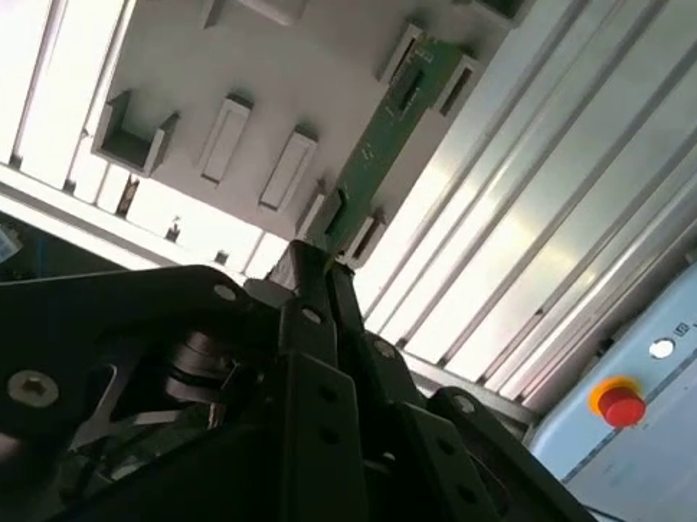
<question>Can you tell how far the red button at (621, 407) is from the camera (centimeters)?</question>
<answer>Approximately 41.0 centimeters.</answer>
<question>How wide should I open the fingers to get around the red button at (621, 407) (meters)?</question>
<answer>Approximately 0.027 meters.</answer>
